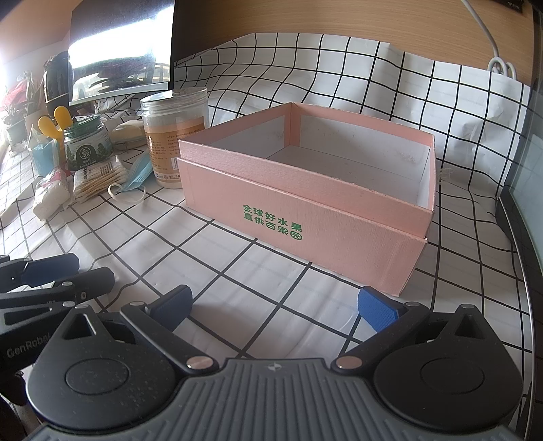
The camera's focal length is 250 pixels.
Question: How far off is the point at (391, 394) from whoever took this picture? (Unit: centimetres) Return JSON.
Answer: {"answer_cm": 4.3}

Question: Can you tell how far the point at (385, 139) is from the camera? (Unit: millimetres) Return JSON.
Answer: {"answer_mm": 273}

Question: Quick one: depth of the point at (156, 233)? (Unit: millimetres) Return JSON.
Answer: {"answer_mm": 203}

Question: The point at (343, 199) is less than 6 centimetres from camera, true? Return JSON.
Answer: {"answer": false}

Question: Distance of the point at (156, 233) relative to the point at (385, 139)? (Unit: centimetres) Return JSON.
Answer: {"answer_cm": 26.3}

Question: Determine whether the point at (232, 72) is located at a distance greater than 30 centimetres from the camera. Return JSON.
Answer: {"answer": true}

